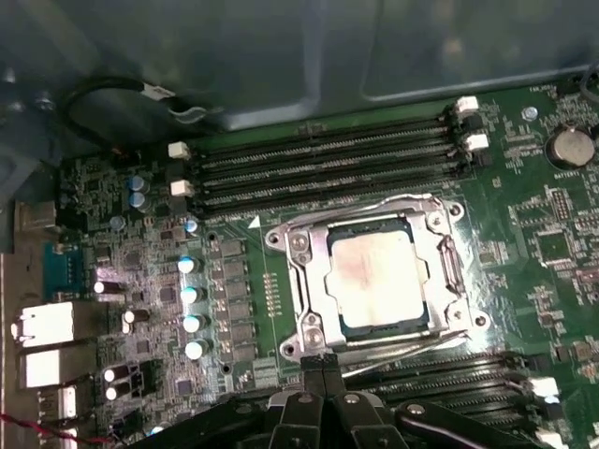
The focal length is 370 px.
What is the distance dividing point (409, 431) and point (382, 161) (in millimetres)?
130

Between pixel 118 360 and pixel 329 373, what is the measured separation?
11.2 centimetres

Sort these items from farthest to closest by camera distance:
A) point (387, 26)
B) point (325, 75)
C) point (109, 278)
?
1. point (109, 278)
2. point (325, 75)
3. point (387, 26)

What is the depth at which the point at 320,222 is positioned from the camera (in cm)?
19.1

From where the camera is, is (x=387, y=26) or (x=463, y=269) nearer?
(x=387, y=26)

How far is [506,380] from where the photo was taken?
17.1 centimetres

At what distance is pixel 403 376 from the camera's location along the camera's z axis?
0.574 feet

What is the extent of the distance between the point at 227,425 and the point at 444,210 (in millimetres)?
142

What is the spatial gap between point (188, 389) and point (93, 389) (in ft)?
0.154

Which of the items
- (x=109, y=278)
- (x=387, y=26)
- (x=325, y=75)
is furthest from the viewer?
(x=109, y=278)

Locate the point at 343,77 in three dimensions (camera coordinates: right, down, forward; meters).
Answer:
(0.021, -0.071, 0.173)

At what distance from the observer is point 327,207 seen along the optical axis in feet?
0.635

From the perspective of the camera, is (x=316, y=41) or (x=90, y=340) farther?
(x=90, y=340)

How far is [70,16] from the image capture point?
11.8 cm

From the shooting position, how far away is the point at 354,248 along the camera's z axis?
7.16 inches

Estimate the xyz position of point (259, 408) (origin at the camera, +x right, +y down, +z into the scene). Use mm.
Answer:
(-11, 52, 107)

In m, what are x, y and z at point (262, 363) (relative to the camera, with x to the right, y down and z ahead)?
(-0.017, 0.066, 0.181)

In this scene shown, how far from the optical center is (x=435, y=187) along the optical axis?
0.193 metres

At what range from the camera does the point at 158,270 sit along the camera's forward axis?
0.192m

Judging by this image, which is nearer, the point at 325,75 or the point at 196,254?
the point at 325,75

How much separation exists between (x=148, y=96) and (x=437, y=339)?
0.175 meters

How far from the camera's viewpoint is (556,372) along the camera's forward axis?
0.175 metres

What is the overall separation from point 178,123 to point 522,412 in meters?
0.214
